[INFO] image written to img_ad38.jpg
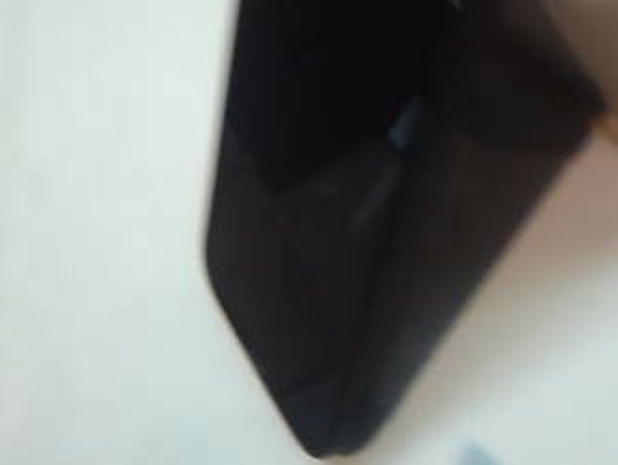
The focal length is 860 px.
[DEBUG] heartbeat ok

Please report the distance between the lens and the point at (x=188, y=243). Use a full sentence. From where the picture was taken, the point at (x=188, y=243) is about 28.0 cm away.
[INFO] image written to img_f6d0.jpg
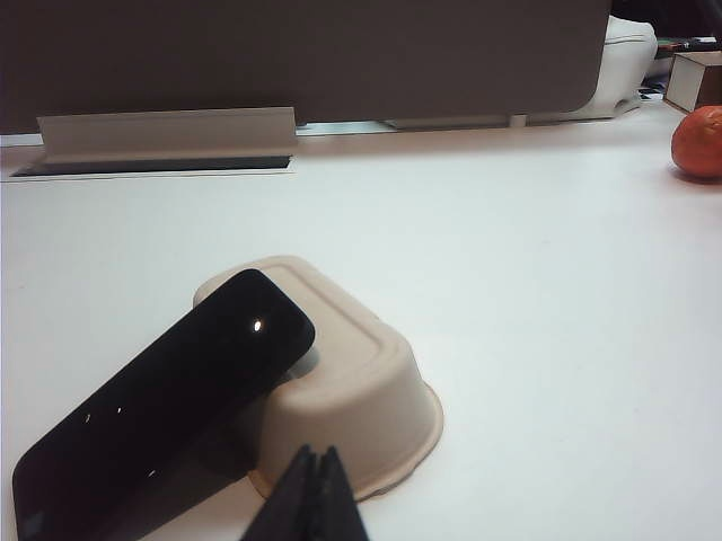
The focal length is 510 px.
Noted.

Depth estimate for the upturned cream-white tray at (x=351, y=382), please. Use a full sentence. The distance between the lens and the upturned cream-white tray at (x=351, y=382) is 24.8 cm.
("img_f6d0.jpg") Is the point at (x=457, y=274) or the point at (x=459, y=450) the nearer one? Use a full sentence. In the comparison between the point at (x=457, y=274) and the point at (x=459, y=450), the closer to the camera is the point at (x=459, y=450).
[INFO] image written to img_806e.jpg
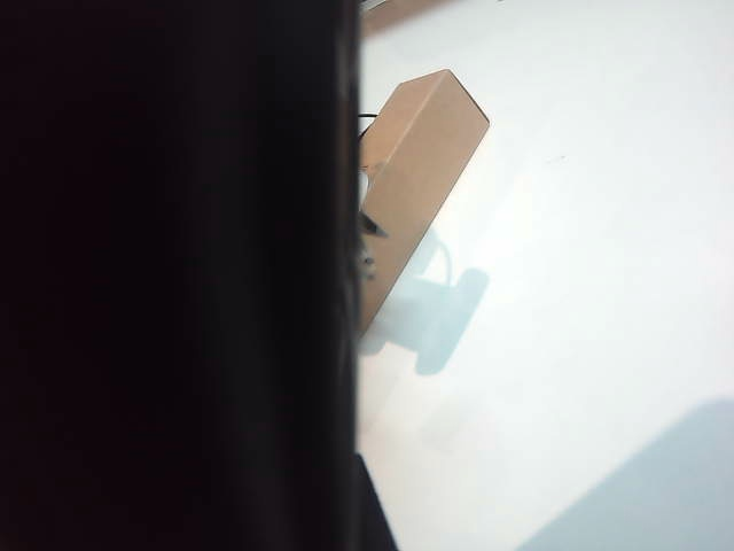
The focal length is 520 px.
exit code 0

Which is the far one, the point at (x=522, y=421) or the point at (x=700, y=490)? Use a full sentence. Measured from the camera, the farther of the point at (x=522, y=421) and the point at (x=700, y=490) is the point at (x=522, y=421).
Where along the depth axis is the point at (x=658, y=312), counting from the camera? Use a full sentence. Along the camera's viewing axis, the point at (x=658, y=312) is 26.0 cm out.
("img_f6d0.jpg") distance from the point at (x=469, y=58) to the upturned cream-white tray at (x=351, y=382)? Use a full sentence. Taking depth into account, the point at (x=469, y=58) and the upturned cream-white tray at (x=351, y=382) are 59.2 cm apart.
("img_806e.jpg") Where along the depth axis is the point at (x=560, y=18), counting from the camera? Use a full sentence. The distance from the camera to the point at (x=560, y=18) is 49.1 cm.
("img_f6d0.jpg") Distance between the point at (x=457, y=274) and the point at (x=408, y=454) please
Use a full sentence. The real-world distance between the point at (x=457, y=274) and the point at (x=408, y=454) is approximately 19.2 cm.
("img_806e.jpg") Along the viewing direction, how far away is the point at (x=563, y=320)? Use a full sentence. The image puts the point at (x=563, y=320) at a depth of 29.4 cm.
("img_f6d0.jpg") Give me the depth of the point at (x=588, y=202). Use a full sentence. From where the picture was taken, the point at (x=588, y=202) is about 53.1 cm away.
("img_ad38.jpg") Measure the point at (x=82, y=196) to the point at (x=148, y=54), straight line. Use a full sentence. The estimated distance from the point at (x=148, y=54) to the point at (x=82, y=196) is 6.3 cm.
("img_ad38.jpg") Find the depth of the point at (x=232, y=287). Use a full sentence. The depth at the point at (x=232, y=287) is 22.6 cm.
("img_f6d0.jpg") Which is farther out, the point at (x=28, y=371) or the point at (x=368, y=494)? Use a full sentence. Measured from the camera, the farther of the point at (x=28, y=371) and the point at (x=368, y=494) is the point at (x=28, y=371).
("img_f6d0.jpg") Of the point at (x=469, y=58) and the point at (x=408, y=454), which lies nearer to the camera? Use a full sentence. Between the point at (x=469, y=58) and the point at (x=408, y=454), the one more in the foreground is the point at (x=408, y=454).
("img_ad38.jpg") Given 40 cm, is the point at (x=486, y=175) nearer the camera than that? yes
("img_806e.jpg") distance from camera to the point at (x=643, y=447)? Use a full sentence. The range from the camera to the point at (x=643, y=447) is 22.9 cm.
